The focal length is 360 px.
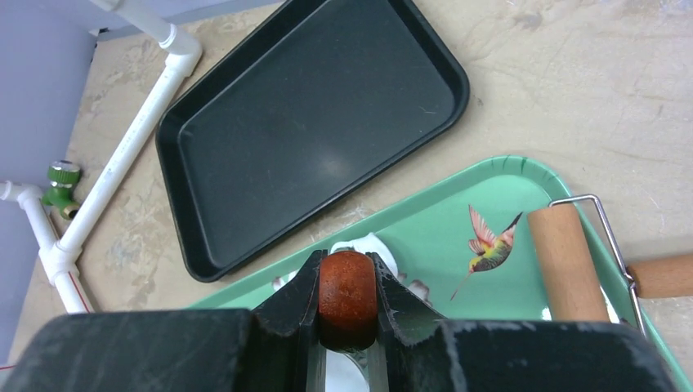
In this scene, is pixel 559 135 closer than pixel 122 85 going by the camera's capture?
Yes

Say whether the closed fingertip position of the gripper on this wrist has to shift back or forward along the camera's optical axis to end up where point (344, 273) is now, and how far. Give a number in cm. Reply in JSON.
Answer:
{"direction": "back", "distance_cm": 4.5}

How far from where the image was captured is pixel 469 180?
11.28 inches

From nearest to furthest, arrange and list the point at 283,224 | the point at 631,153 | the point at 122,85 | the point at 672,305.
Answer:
the point at 672,305
the point at 631,153
the point at 283,224
the point at 122,85

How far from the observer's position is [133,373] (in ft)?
0.100

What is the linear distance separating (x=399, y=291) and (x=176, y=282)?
40.3 centimetres

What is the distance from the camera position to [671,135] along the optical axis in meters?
0.239

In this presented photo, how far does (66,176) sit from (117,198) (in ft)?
0.373

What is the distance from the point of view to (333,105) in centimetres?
36.9

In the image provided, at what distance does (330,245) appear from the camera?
1.095 ft

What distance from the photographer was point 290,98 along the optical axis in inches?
15.65

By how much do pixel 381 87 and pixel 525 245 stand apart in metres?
0.195

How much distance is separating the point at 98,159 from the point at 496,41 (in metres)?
0.586

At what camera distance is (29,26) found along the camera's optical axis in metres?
0.593

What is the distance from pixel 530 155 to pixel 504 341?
27.7 centimetres

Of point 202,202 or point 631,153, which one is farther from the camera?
point 202,202

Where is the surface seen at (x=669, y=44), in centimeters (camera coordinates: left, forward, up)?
(-22.4, 24.9, 11.1)

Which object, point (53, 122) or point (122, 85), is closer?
point (122, 85)

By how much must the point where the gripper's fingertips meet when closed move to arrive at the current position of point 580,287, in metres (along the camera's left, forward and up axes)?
(-0.143, 0.070, -0.028)

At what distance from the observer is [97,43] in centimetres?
63.0

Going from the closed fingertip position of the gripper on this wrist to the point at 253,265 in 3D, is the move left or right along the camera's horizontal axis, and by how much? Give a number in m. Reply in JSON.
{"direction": "left", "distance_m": 0.104}

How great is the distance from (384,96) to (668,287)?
0.256m

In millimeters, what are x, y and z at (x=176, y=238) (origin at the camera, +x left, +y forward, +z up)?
(219, 439, -47)

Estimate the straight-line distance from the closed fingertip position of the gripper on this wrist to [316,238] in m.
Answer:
0.203

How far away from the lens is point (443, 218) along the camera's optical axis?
295 millimetres

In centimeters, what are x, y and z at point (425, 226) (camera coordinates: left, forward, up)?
(-6.1, 30.0, -2.2)

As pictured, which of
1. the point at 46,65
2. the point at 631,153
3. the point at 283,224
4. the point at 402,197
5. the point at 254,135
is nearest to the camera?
the point at 631,153
